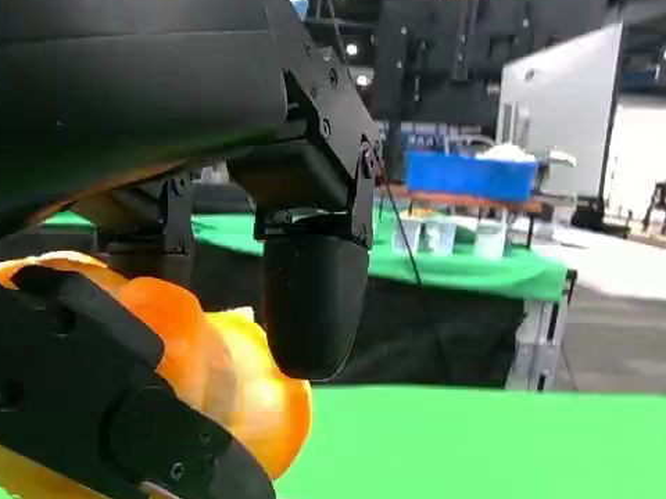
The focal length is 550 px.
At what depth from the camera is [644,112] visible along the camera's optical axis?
4.854m

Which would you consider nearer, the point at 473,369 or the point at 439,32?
the point at 473,369

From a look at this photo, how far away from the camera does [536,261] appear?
0.927 metres

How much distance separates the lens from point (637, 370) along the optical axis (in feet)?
7.721

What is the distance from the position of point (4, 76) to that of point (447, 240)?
0.921 meters

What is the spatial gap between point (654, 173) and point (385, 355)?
4871mm

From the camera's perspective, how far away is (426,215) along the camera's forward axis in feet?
3.224

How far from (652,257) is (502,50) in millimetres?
1147

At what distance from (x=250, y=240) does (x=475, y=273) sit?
0.370 m

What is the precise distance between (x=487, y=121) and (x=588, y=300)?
4.569ft

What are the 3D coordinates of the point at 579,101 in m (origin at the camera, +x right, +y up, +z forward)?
(0.540, 0.325, 1.253)

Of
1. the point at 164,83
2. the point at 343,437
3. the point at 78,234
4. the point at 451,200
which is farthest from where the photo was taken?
the point at 451,200

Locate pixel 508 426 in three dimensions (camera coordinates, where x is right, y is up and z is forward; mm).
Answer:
(160, -163, 502)

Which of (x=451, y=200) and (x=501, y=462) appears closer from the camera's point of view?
(x=501, y=462)

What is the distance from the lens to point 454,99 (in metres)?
2.258

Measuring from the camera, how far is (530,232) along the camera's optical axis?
1.079 m

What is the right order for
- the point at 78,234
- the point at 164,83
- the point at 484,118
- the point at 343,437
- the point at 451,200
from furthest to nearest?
the point at 484,118 > the point at 451,200 > the point at 78,234 > the point at 343,437 > the point at 164,83

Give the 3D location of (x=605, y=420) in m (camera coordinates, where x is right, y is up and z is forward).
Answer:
(0.262, -0.166, 0.533)

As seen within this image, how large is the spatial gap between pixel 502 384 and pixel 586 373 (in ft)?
5.143

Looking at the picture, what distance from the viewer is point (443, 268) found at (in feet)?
2.966

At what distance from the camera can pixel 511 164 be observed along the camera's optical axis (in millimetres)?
979

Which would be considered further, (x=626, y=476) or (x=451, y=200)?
(x=451, y=200)

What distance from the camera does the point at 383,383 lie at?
36.20 inches
